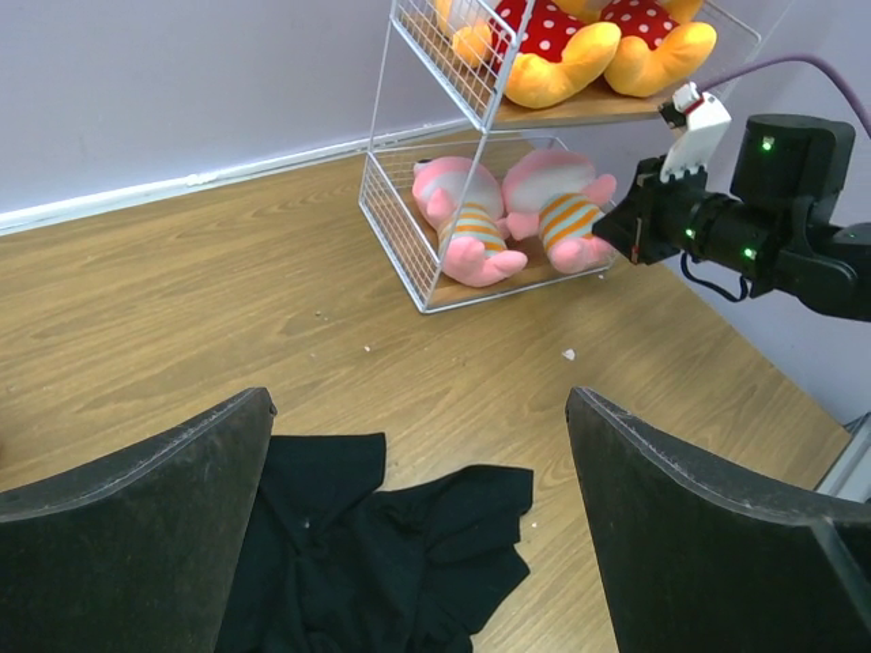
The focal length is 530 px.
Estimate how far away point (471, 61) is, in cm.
45.9
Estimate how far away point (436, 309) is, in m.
0.623
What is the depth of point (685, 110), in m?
0.448
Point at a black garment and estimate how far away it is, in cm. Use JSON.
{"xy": [349, 570], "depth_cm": 41.1}
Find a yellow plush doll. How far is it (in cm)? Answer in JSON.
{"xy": [564, 53], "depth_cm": 42.7}
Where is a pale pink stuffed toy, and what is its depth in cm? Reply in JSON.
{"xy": [479, 259], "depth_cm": 59.7}
